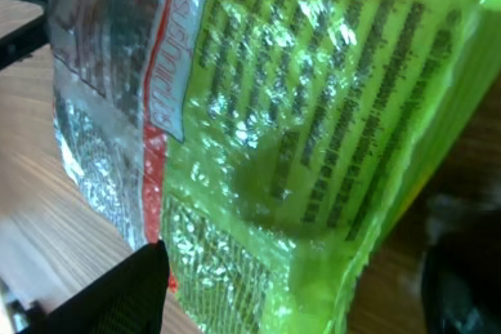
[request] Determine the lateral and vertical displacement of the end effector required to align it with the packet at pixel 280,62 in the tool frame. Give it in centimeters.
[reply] Left by 0.3cm; up by 4.5cm
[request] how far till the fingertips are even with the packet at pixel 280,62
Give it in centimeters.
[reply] Roughly 0.9cm
